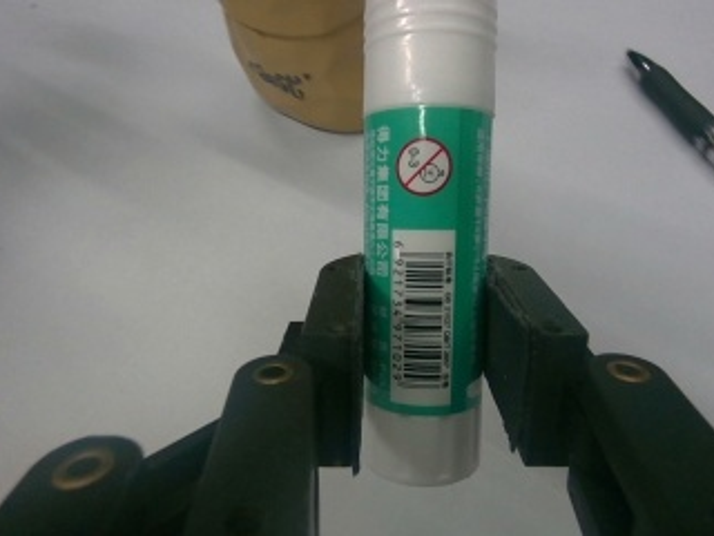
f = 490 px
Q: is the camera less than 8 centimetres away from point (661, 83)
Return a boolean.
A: False
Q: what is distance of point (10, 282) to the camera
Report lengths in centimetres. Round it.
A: 24
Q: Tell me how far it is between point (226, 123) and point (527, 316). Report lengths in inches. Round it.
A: 9
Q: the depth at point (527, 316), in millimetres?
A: 76
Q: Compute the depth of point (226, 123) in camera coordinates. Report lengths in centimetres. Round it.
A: 26
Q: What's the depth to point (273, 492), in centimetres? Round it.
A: 5
